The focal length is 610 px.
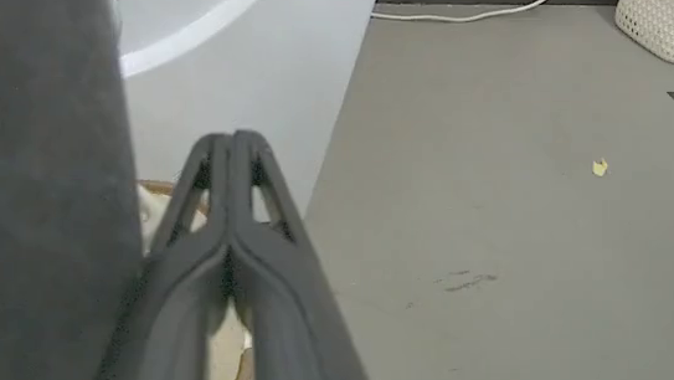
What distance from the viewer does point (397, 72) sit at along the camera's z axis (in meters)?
1.042

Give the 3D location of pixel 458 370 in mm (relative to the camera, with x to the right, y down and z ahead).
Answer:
(122, 187, 682)

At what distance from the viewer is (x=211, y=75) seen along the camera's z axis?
516mm

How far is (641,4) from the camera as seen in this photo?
49.62 inches

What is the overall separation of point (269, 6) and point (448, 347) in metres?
0.419

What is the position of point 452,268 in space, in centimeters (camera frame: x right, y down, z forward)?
(13.4, 9.3, 77.5)

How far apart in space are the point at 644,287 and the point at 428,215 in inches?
10.90

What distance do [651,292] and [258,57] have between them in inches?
23.52

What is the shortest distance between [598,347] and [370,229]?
283mm

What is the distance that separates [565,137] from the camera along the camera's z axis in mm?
1017

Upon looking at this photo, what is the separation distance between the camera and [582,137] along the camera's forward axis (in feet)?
3.372

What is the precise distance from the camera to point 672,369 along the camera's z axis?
0.752m

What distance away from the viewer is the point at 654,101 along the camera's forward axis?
3.780 feet

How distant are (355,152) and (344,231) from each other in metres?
0.151

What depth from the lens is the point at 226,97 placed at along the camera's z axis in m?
0.541

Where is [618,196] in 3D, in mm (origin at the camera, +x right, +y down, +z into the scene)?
(399, 7, 941)

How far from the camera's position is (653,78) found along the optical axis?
3.969 ft
